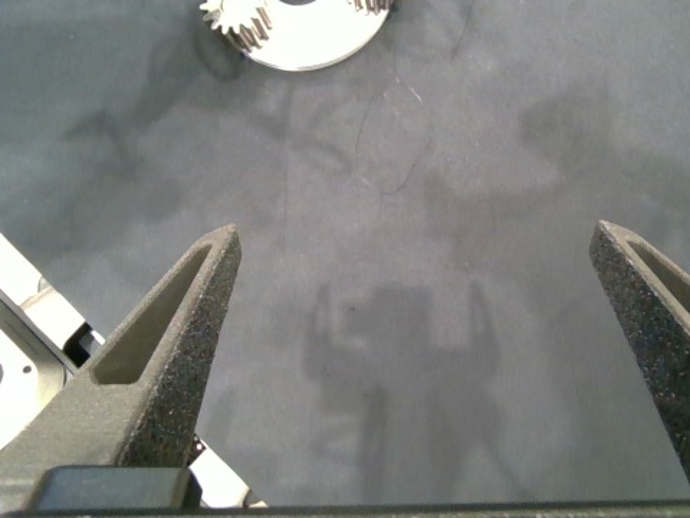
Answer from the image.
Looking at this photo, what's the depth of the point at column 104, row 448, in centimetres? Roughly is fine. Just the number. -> 7
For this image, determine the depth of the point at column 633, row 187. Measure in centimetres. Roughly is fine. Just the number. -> 30
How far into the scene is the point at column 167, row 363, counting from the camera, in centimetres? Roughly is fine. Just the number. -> 8
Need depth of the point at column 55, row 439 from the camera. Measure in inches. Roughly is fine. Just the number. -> 3
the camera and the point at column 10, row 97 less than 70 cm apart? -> Yep
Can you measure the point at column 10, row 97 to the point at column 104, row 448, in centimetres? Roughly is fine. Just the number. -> 40
